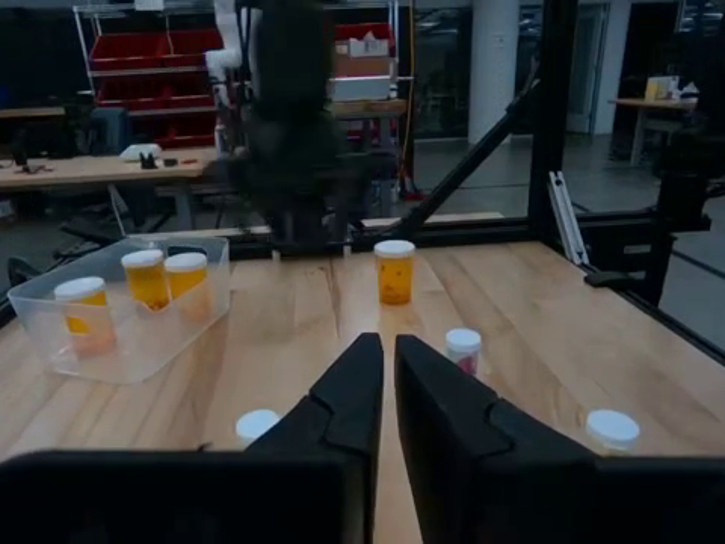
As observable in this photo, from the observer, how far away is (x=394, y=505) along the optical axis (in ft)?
0.993

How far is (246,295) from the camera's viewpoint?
0.616 m

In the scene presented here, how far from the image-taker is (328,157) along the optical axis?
0.400 m

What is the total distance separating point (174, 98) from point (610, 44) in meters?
4.411

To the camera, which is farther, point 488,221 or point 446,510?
point 488,221

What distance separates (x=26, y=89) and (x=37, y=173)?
3119 millimetres

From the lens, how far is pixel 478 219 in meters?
0.816

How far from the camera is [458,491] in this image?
0.066 m

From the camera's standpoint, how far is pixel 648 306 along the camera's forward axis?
0.548m

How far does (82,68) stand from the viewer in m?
4.696

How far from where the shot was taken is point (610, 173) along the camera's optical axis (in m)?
4.875

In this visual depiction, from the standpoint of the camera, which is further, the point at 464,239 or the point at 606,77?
the point at 606,77

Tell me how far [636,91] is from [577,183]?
1580 mm

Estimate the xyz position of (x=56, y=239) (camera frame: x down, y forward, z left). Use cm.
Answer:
(-25.7, 379.4, 242.7)

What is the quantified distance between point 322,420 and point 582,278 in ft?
2.080

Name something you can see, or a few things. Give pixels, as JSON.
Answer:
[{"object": "clear bin", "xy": [123, 310]}]

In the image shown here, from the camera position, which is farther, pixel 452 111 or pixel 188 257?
pixel 452 111

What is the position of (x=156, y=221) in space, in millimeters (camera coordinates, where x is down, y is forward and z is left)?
(-352, 3365, 1438)
